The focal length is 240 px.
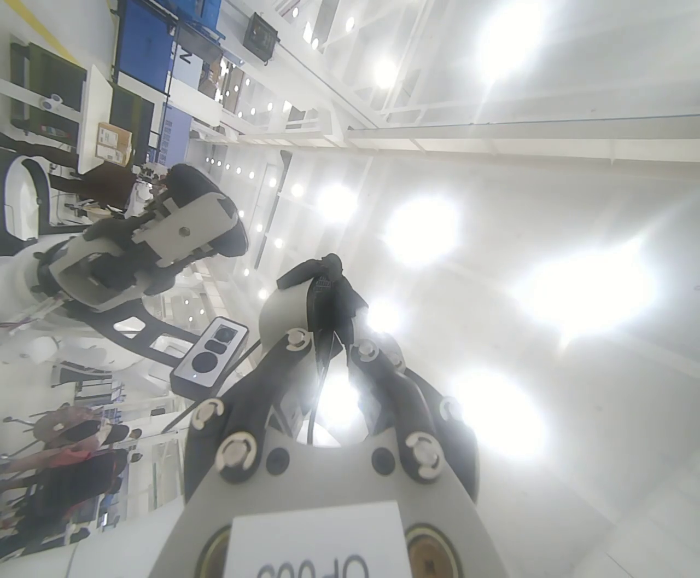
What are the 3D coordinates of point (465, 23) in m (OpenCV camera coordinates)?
(1.854, -3.801, 3.524)

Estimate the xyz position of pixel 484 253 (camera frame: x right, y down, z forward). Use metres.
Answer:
(2.094, -0.483, 3.463)

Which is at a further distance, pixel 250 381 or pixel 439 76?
pixel 439 76

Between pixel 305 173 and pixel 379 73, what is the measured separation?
7.539 feet

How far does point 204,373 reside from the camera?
0.19m

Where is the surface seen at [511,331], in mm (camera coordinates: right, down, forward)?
(2329, 590, 3260)

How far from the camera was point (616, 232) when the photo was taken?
2748mm

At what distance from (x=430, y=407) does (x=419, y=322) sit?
163.24 inches

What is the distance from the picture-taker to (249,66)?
179.12 inches

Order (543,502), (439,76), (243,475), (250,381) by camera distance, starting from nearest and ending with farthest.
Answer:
(243,475) → (250,381) → (543,502) → (439,76)

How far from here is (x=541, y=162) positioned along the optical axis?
10.635 feet

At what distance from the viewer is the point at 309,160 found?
565.8 centimetres

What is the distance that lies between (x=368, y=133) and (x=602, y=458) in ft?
18.50

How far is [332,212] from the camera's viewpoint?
5149mm

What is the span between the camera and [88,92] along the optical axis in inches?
53.33

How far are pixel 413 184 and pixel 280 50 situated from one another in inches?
127.88

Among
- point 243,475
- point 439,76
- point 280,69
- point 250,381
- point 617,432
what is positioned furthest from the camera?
point 280,69

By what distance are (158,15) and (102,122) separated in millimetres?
4584

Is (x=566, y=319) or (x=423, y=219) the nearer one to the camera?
(x=566, y=319)

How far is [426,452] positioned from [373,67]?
239.03 inches

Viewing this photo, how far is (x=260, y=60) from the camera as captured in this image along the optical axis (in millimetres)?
4428

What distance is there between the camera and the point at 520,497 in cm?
320.8
